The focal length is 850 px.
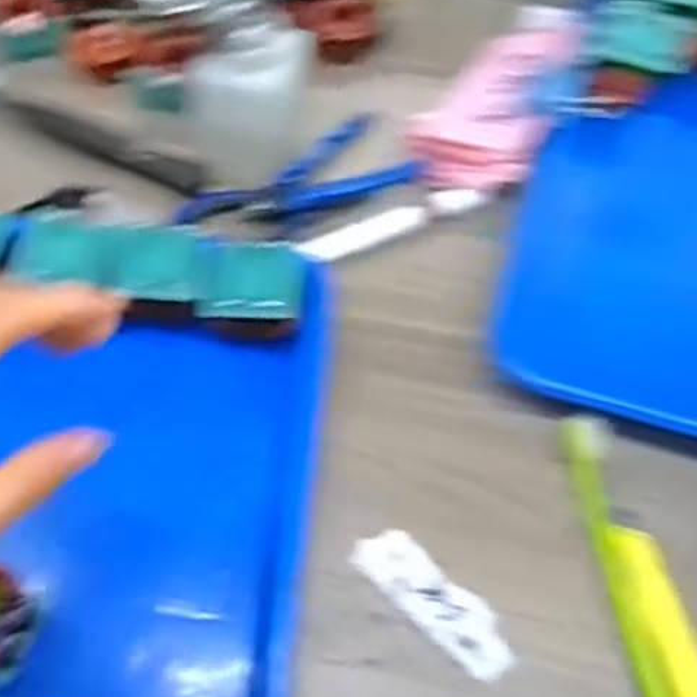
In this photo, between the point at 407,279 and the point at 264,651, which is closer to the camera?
the point at 264,651

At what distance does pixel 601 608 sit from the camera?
1.410ft

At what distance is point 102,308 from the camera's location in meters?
0.25

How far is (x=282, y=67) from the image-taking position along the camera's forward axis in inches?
19.43

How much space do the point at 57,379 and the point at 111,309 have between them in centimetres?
20.0

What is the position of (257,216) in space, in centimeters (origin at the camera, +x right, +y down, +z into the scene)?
(-5.8, -7.8, 51.8)

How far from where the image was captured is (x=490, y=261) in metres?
0.53

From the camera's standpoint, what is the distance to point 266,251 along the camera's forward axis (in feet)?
1.50

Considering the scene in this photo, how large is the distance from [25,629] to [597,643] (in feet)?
0.89

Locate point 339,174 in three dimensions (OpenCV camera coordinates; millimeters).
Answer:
(-11, -107, 553)

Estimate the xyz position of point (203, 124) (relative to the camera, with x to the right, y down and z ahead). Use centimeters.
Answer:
(-9.3, -13.7, 53.1)

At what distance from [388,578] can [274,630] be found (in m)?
0.07

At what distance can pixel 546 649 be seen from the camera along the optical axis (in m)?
0.42

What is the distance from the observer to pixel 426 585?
0.42 metres

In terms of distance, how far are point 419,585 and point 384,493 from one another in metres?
0.05

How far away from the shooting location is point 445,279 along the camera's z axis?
0.53 meters

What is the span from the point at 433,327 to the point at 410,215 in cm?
9.0

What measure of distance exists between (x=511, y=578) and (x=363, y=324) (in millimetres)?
148

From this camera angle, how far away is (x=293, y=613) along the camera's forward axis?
38.7 centimetres
